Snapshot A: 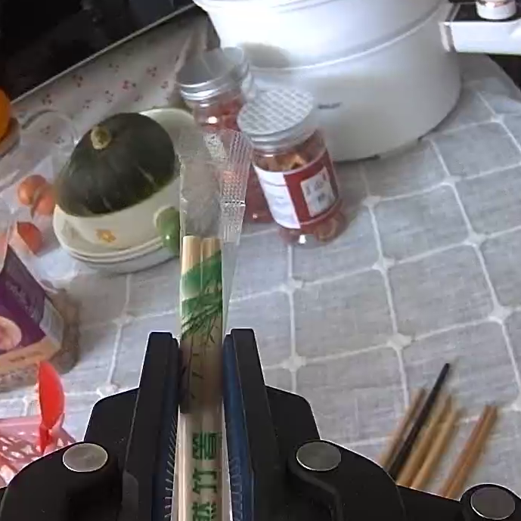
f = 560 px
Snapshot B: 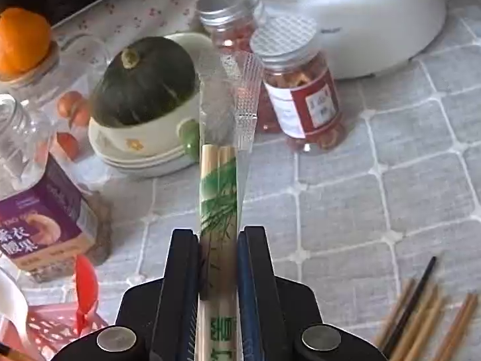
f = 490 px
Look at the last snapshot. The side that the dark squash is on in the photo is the left.
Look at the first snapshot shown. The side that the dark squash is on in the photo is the left.
